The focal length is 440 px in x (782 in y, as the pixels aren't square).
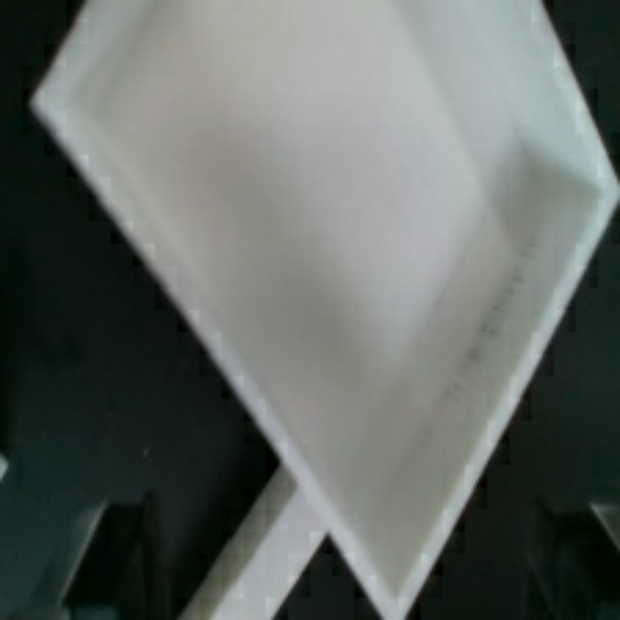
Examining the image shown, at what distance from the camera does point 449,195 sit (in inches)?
7.18

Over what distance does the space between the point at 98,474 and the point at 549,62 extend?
0.213 metres

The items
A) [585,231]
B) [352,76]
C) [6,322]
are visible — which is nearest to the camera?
[585,231]

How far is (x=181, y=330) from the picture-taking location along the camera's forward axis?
219mm

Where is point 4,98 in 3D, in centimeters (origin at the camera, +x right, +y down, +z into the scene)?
(-13.8, -5.2, 19.4)

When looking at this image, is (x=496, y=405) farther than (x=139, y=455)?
No

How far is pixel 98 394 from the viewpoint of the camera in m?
0.212

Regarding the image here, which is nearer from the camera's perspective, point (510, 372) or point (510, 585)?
point (510, 372)

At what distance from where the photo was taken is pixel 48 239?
20.3 centimetres

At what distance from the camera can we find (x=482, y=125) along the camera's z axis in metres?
0.169

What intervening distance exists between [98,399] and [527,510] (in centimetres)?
24.8

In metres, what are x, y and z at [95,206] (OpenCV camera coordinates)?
(-0.103, -0.026, 0.206)

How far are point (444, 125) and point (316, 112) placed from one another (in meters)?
0.053

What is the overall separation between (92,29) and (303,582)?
0.195 m

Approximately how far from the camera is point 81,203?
20.5 centimetres

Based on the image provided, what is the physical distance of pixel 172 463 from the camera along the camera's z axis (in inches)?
8.77

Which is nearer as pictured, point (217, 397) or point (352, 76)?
point (352, 76)

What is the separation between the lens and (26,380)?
20.5 centimetres

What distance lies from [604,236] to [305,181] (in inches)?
8.09

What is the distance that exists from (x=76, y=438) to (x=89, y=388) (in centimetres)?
1.5

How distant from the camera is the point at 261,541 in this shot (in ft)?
0.681

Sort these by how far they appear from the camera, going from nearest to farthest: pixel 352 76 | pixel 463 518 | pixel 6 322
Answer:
pixel 352 76
pixel 6 322
pixel 463 518

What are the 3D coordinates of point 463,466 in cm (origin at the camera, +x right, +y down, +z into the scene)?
(4.4, 2.7, 13.1)
